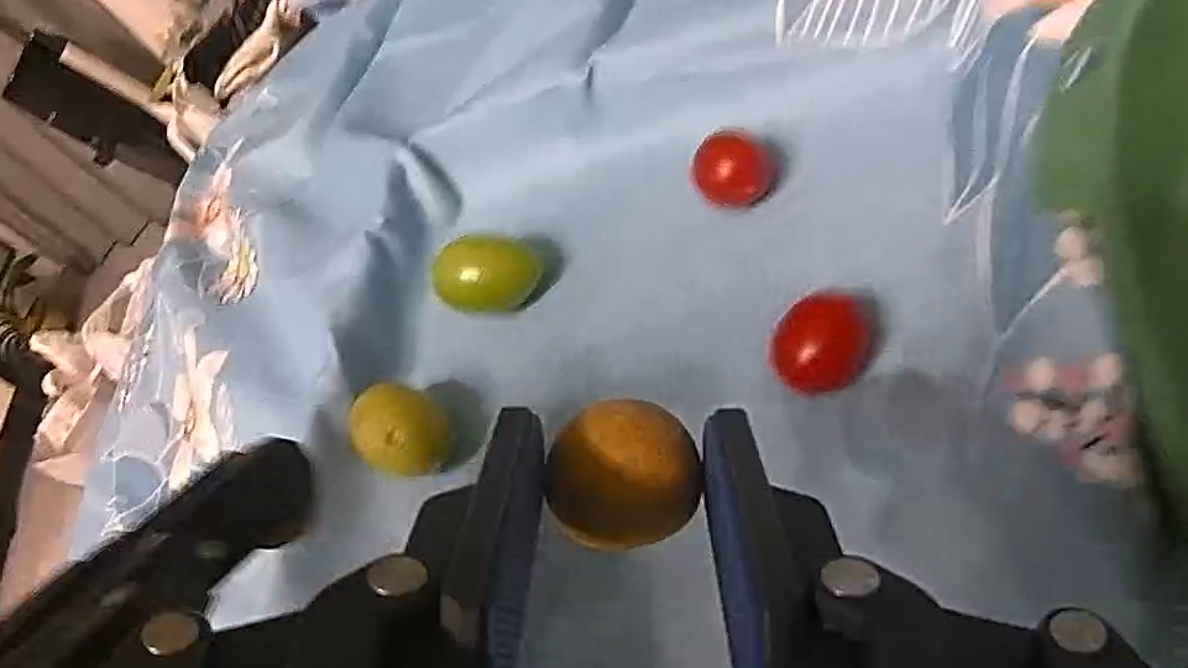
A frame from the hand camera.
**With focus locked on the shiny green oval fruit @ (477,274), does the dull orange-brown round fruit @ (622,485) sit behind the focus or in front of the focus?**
in front of the focus

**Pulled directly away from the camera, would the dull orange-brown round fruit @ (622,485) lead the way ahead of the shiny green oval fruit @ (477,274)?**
no

